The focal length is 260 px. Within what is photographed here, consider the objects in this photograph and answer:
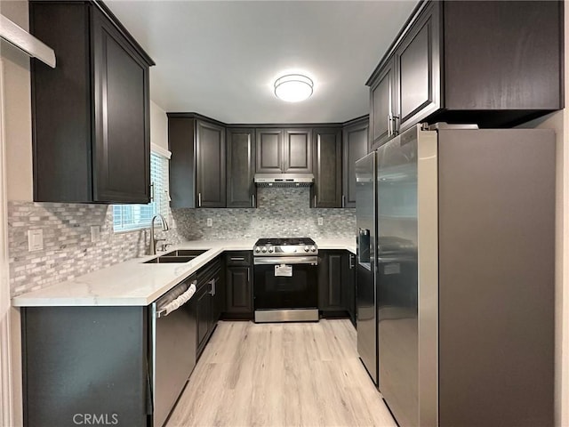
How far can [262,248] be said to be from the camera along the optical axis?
3055mm

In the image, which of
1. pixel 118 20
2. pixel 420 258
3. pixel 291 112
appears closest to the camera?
pixel 420 258

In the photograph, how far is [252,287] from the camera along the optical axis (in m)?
3.09

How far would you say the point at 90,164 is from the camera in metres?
1.41

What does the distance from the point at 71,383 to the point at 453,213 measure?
6.84 feet

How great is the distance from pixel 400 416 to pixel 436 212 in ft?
3.94

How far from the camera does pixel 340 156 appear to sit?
3436 millimetres

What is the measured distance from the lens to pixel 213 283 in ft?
8.94

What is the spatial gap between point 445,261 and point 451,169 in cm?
44

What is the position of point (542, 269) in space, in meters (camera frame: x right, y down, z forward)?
(1.26, 0.27, 1.27)

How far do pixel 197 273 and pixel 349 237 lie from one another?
91.3 inches

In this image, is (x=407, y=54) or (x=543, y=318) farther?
(x=407, y=54)

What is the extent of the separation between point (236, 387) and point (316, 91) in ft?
8.43

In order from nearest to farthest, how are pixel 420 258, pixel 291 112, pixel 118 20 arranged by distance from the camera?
pixel 420 258
pixel 118 20
pixel 291 112

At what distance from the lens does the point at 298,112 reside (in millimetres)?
2998

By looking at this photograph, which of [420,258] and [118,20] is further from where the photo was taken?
[118,20]

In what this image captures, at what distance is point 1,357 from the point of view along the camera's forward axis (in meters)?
1.22

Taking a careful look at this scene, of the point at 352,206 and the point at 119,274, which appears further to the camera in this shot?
the point at 352,206

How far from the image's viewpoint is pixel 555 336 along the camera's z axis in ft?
4.23

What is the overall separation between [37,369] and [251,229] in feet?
8.60

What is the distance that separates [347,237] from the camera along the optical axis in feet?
12.4

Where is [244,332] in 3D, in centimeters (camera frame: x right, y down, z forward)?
(-44, 130, 285)

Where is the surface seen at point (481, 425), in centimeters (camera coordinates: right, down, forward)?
(96, 104, 127)
